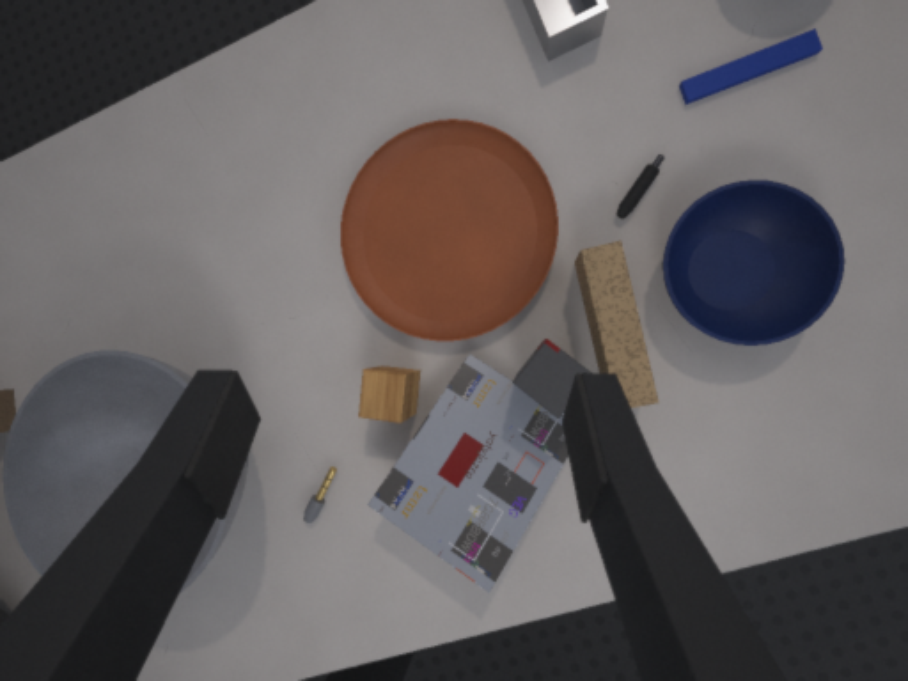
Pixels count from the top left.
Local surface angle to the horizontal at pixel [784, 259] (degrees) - 35°
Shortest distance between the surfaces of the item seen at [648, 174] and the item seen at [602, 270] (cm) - 2.7 cm
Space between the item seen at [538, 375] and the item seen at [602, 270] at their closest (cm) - 1.2 cm
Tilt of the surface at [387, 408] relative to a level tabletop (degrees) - 0°
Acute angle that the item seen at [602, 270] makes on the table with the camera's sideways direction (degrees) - 78°
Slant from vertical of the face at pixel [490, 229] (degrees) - 90°
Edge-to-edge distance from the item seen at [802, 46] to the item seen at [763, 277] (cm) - 7.7 cm
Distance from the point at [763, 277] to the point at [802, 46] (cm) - 16.2 cm
